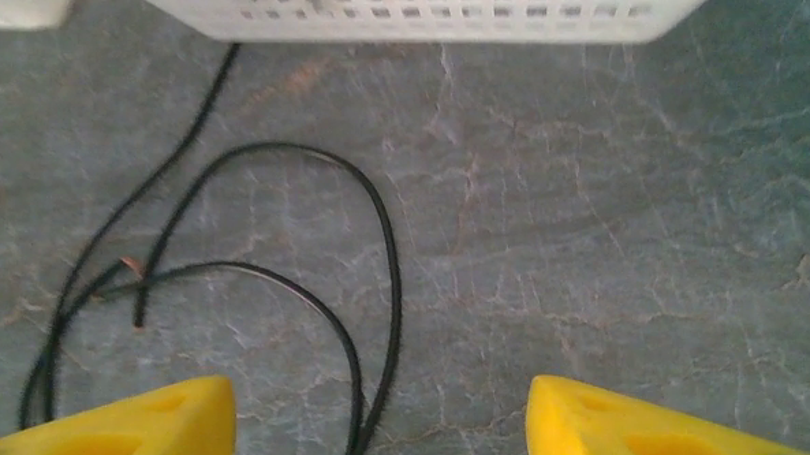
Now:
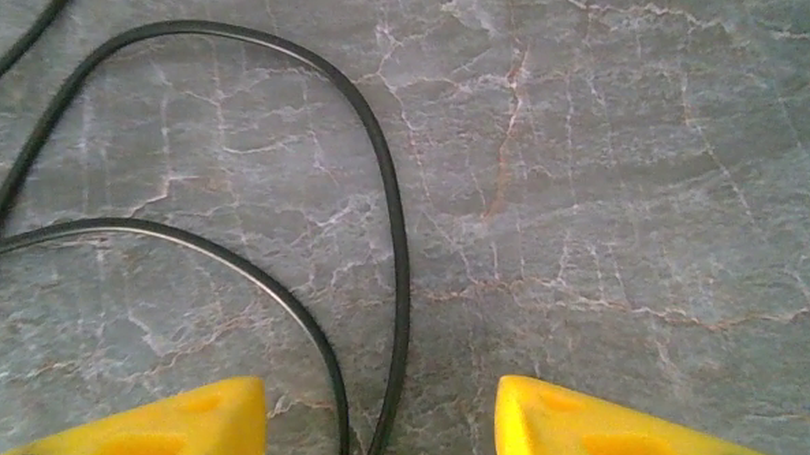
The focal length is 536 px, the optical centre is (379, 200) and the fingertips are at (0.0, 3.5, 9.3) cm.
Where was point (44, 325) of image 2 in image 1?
[175, 330]
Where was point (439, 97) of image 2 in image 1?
[421, 183]
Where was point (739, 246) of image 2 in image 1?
[615, 273]
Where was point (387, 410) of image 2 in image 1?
[385, 382]
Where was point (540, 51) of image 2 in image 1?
[485, 152]
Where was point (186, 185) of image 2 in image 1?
[264, 241]
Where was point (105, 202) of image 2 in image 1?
[215, 253]
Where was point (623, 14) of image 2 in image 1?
[538, 128]
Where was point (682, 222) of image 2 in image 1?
[576, 258]
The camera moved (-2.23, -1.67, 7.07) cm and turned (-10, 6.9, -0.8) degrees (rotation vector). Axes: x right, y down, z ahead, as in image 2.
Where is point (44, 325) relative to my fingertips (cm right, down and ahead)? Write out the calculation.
Match in image 1: (175, 330)
Lens distortion: small
Corrected for the turn = (175, 330) rotated by (10, -6.9, 0.8) degrees = (103, 235)
Parallax in y = 235 - 325 = -90 px
Pixels from centre = 235 - 200 = 35 px
Depth = (focal length · move down - pixels from centre · move ahead) / parallax = (536 · (-1.67) - 35 · 7.07) / (-90) = (-895.12 - 247.45) / (-90) = -1142.57 / (-90) = 12.7 cm
Right of the camera = (x - centre x) · depth / focal length = (44 - 379) · 12.7 / 536 = -7.9 cm
Down from the camera = (y - centre y) · depth / focal length = (325 - 200) · 12.7 / 536 = 3.0 cm
From the fingertips = (right, down, depth) - fingertips = (-7.9, 3.0, 12.7) - (0.0, 3.5, 9.3) = (-7.9, -0.5, 3.4) cm
Between the fingers? no
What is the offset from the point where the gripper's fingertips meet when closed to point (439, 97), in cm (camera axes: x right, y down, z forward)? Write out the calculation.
Match in image 1: (421, 183)
Lens distortion: small
Corrected for the turn = (421, 183) rotated by (10, -6.9, 0.8) degrees = (357, 88)
Parallax in x = 357 - 439 = -82 px
Pixels from centre = 357 - 379 = -22 px
Depth = (focal length · move right - pixels from centre · move ahead) / parallax = (536 · (-2.23) - (-22) · 7.07) / (-82) = (-1195.28 - (-155.54)) / (-82) = -1039.74 / (-82) = 12.7 cm
Right of the camera = (x - centre x) · depth / focal length = (439 - 379) · 12.7 / 536 = 1.4 cm
Down from the camera = (y - centre y) · depth / focal length = (97 - 200) · 12.7 / 536 = -2.4 cm
From the fingertips = (right, down, depth) - fingertips = (1.4, -2.4, 12.7) - (0.0, 3.5, 9.3) = (1.4, -5.9, 3.4) cm
Between the fingers? no
